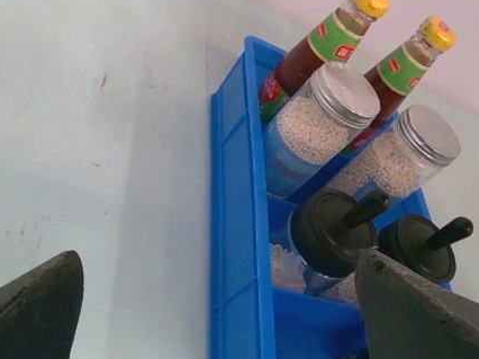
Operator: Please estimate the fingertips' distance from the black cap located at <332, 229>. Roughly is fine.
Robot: around 8 inches
